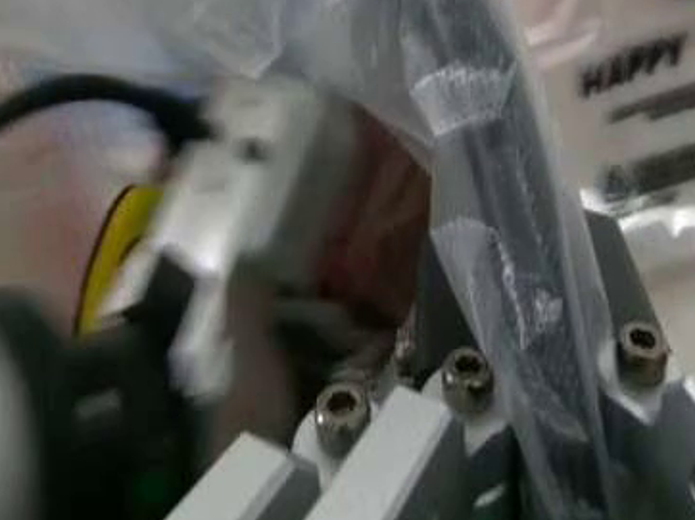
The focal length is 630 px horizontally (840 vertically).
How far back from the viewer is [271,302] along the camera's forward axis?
0.619ft

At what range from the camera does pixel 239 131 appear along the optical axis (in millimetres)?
180

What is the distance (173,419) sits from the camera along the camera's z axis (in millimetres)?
168

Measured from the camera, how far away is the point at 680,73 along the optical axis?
392 millimetres

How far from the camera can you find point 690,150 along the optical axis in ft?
1.331

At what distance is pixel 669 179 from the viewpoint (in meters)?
0.420

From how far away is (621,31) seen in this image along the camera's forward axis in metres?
0.398

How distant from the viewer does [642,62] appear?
40.0 cm

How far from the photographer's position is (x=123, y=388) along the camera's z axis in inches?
6.36

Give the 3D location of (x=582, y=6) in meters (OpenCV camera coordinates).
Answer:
(0.160, -0.130, 0.403)

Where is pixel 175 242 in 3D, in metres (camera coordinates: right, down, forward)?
(-0.047, -0.004, 0.181)

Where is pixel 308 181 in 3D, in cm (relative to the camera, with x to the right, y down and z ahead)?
(-1.1, -1.7, 18.2)
